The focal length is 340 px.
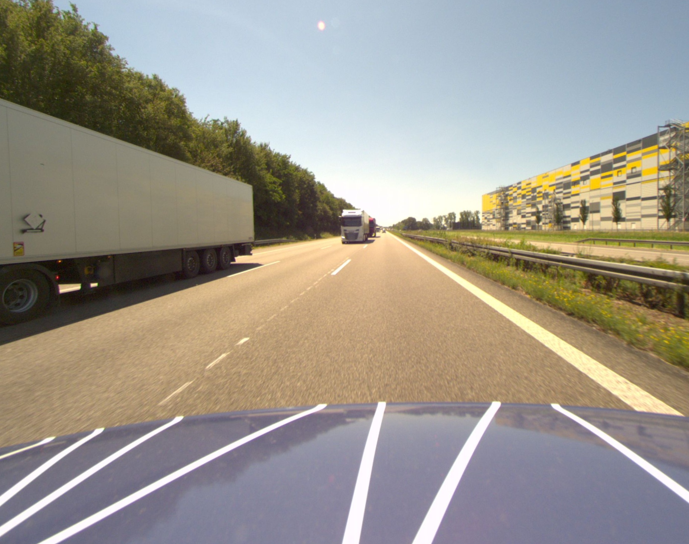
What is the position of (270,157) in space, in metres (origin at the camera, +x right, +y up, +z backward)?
(-12.25, 19.50, -57.14)

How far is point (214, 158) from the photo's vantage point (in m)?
37.0

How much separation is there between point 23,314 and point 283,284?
219 inches

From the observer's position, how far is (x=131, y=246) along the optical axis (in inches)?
375

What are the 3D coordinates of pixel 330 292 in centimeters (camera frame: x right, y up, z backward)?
(-30, -52, -930)

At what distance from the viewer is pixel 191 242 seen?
12.2m

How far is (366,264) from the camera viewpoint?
15848mm

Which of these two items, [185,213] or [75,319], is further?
[185,213]

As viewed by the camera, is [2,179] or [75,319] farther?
[75,319]

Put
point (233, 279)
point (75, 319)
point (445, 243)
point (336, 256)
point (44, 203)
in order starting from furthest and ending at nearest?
1. point (445, 243)
2. point (336, 256)
3. point (233, 279)
4. point (75, 319)
5. point (44, 203)

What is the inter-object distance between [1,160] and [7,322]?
9.23 ft

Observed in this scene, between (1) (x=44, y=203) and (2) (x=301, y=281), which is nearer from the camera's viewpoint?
(1) (x=44, y=203)

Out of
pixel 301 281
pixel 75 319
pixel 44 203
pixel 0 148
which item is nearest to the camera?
pixel 0 148

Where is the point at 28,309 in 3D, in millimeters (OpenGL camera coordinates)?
(-6038, -657, -7437)

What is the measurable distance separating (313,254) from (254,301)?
14899 mm

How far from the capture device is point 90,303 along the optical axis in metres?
9.39

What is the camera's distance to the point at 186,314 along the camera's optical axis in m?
7.61

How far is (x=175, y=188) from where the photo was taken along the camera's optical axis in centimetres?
1126

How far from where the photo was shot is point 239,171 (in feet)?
142

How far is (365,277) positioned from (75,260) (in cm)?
756

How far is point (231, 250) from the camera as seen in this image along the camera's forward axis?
15.7m

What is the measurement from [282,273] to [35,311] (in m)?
7.47

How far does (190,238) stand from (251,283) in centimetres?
280
